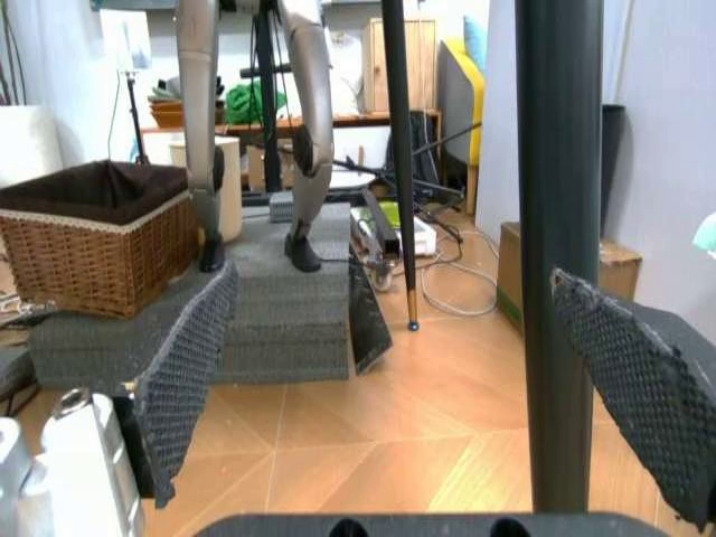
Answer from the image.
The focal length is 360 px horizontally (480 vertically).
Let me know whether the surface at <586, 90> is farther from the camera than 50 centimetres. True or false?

False.

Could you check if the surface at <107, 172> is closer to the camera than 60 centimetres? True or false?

False.

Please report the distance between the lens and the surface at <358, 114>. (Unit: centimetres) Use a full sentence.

The estimated depth of the surface at <358, 114> from the camera is 220.0 centimetres.

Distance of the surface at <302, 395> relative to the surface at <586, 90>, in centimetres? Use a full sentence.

The 3D distance between the surface at <586, 90> and the surface at <302, 395> comes to 71.5 centimetres.

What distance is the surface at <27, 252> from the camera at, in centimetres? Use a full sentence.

Seen from the camera, the surface at <27, 252> lies at a depth of 83.9 centimetres.

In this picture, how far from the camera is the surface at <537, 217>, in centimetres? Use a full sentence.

Relative to the camera, the surface at <537, 217> sits at a depth of 23.6 centimetres.

